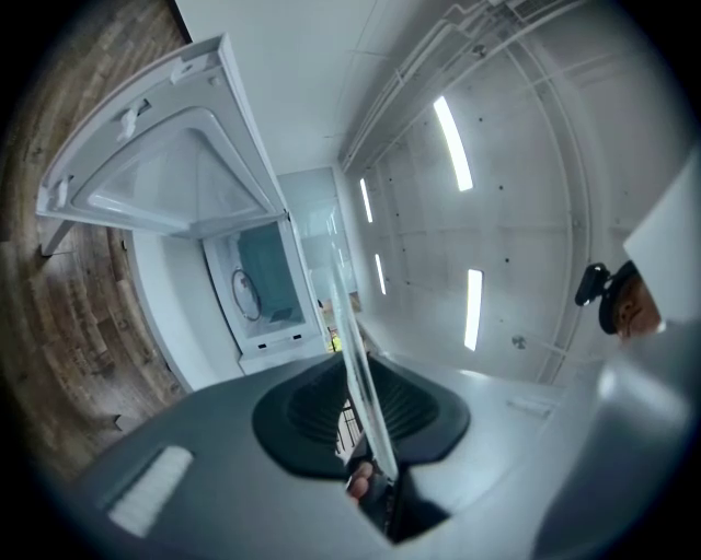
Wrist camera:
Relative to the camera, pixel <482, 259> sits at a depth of 84.4 in.
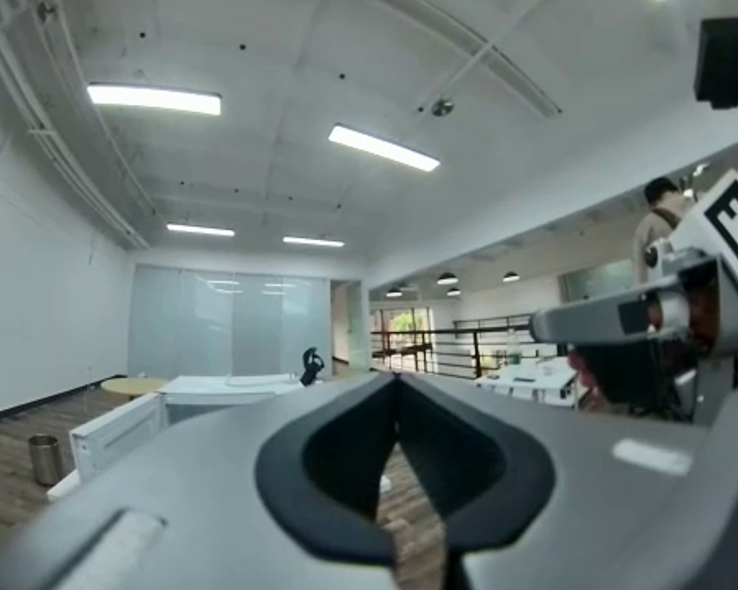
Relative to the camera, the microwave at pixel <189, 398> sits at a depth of 22.4 in.
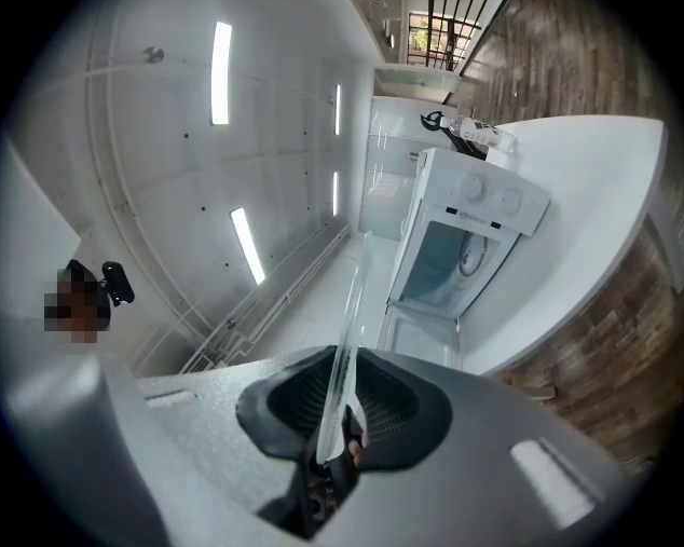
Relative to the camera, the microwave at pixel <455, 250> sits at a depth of 18.8 in.
